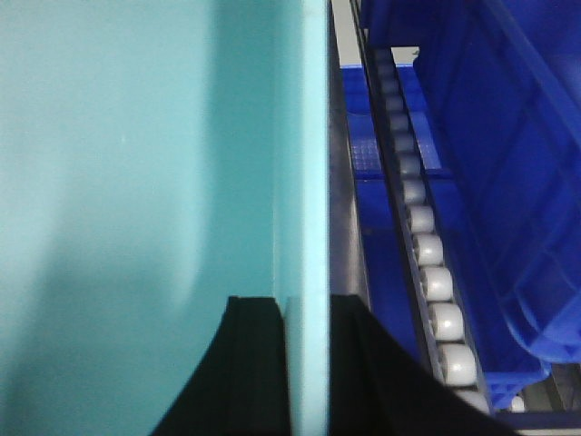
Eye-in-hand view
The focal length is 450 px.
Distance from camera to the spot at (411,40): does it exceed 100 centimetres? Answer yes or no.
no
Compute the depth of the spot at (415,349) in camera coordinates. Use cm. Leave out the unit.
40.0
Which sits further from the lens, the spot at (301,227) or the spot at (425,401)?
spot at (301,227)
